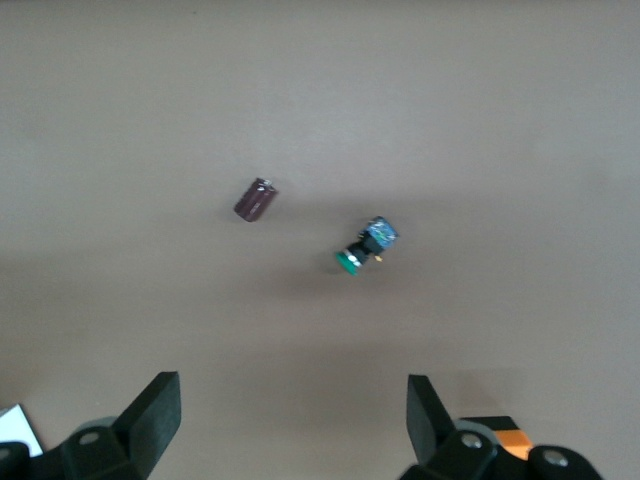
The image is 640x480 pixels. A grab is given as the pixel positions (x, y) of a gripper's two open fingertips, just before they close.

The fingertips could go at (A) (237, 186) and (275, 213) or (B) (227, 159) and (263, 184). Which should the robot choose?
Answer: A

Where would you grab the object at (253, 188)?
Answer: [[240, 186], [273, 212]]

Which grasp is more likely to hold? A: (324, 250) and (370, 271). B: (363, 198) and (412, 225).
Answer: A

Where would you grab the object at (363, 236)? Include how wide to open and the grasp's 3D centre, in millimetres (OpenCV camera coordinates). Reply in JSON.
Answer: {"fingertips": [[351, 229], [384, 262]], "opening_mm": 61, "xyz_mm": [59, 5, 503]}

